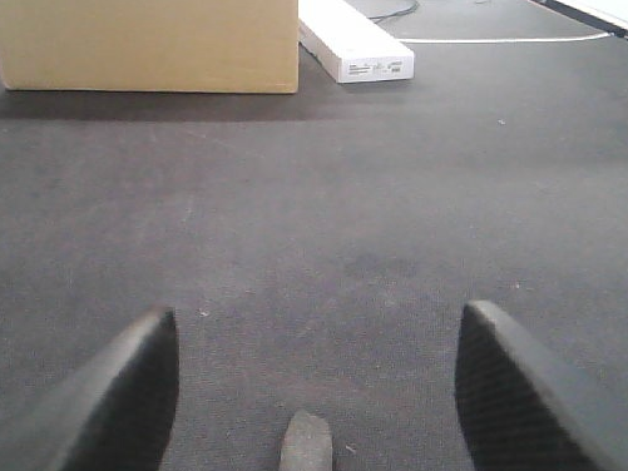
the point at (537,70) range from camera:
112.8cm
measured depth of the point at (115,352):
10.0cm
farther item, the point at (213,207) vs the point at (357,377):
The point at (213,207)
distance between the point at (213,207) and the point at (357,377):
28.2cm
